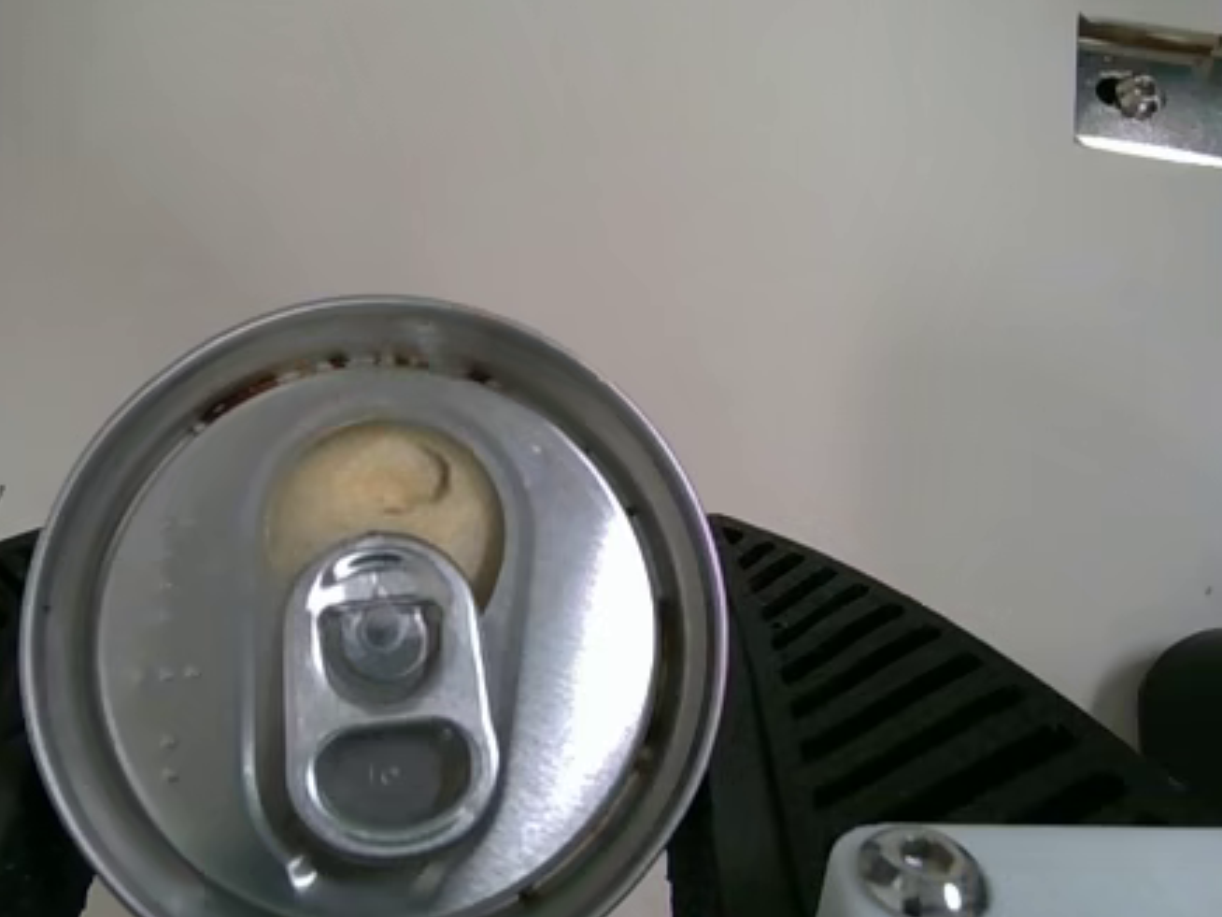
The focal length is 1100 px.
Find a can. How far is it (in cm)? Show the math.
Position in the image: (371, 632)
Edge pixels: (21, 650), (724, 650)
Size in pixels = 724 - 21 = 703 px
Actual size ≈ 6.1 cm
Depth = focal length · actual size / size in pixels = 1100 · 6.1 / 703 = 9.5 cm
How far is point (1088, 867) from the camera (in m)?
0.068
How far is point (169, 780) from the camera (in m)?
0.091
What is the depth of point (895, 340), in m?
0.254
